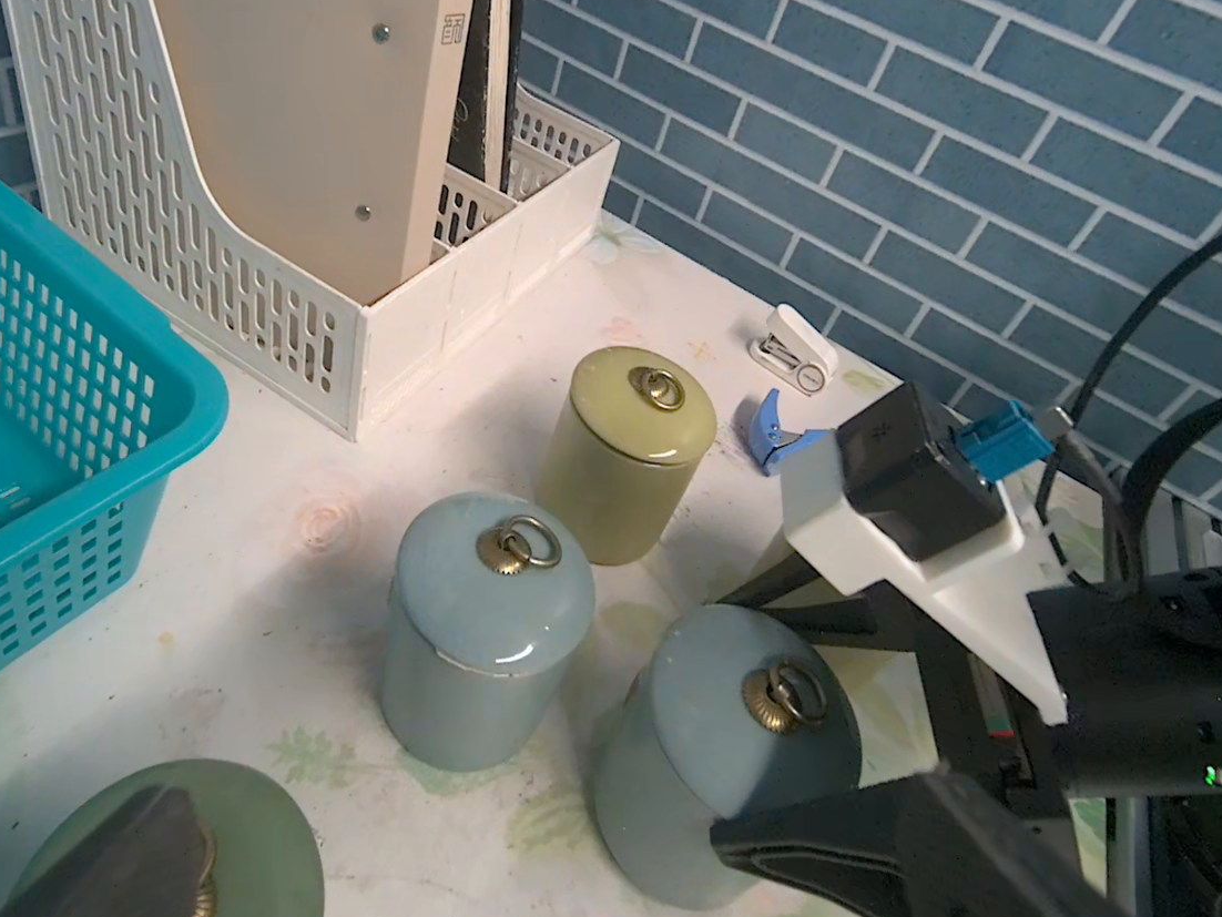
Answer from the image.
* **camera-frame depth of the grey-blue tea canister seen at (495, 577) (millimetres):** 281
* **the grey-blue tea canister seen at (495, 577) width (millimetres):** 70
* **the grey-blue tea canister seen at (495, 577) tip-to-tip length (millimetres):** 110
